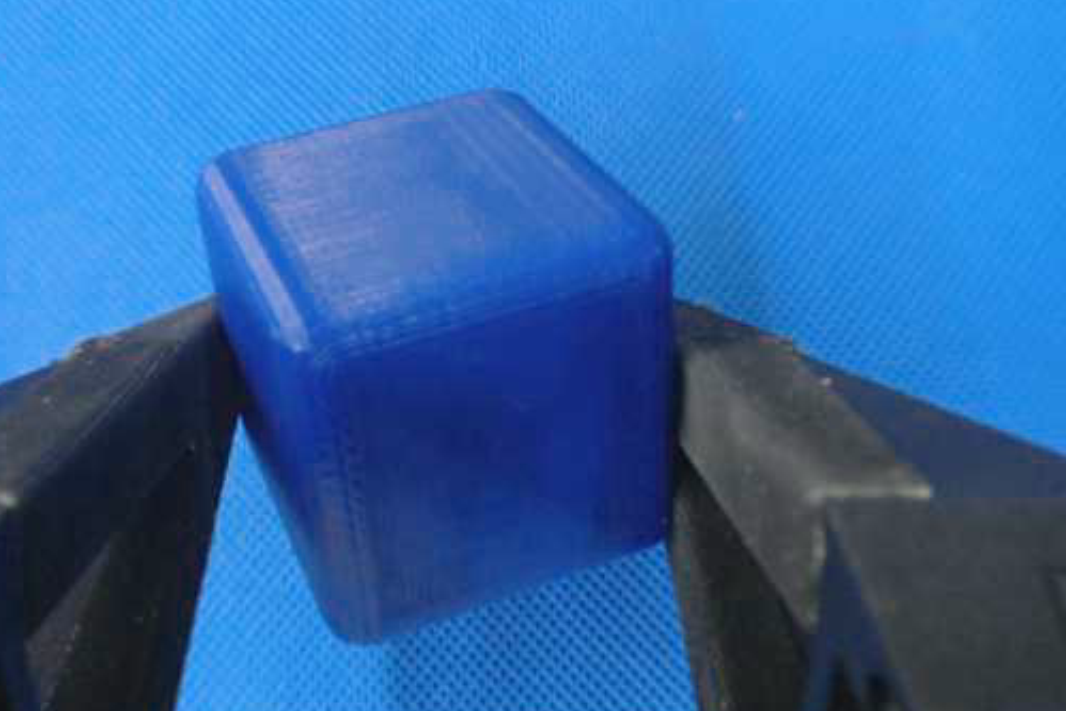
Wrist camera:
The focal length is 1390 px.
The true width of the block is 3.9 cm.
